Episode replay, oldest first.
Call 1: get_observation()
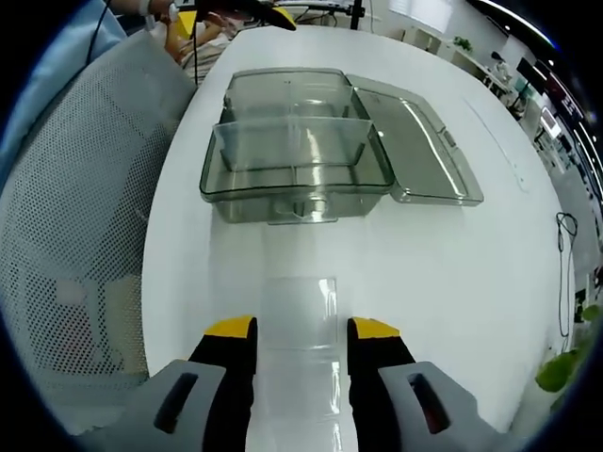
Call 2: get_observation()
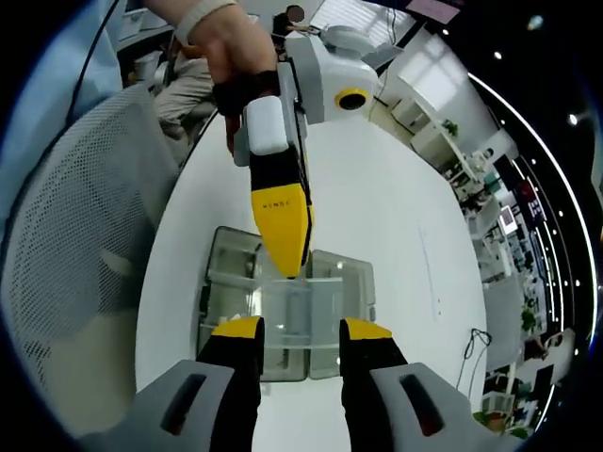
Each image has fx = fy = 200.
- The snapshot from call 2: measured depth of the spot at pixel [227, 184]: 11.0 in.
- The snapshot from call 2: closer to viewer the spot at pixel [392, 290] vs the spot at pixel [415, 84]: The spot at pixel [392, 290].
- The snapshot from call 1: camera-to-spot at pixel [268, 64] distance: 9.7 in.
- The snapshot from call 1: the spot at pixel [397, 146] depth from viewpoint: 5.7 in.
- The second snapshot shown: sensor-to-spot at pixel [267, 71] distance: 3.9 in.
